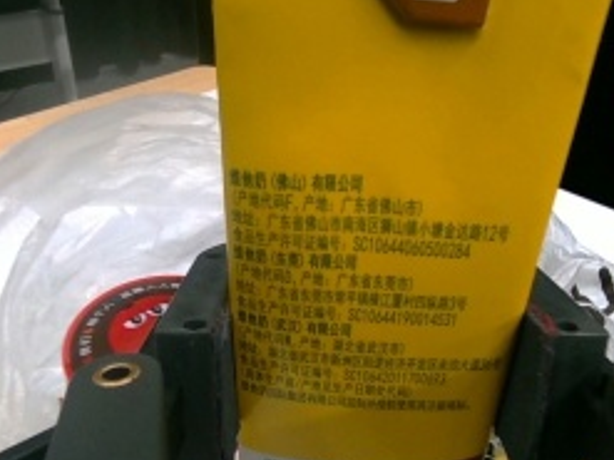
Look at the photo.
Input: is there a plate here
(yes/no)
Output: no
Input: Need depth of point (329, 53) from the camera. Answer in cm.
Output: 6.3 centimetres
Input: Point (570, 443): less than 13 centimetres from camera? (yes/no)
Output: yes
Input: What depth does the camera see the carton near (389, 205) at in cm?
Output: 7.0 centimetres
